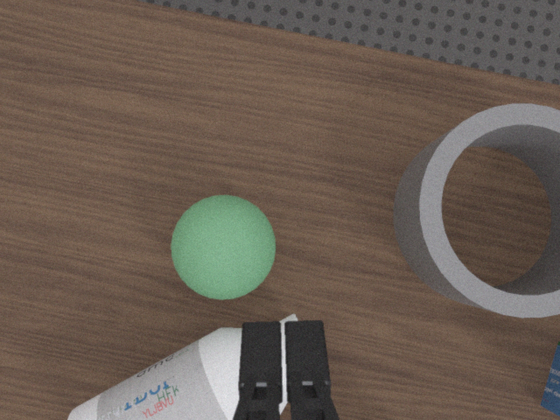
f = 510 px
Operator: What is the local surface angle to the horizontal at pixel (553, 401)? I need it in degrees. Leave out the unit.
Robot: 90
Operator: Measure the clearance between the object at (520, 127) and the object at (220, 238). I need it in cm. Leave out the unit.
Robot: 6
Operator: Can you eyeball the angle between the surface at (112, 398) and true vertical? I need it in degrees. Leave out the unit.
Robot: 27
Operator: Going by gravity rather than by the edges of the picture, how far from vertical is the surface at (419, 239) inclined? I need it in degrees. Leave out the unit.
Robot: 0
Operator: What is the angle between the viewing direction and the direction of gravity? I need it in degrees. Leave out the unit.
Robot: 5
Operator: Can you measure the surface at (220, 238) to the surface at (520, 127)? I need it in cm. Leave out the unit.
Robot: 15
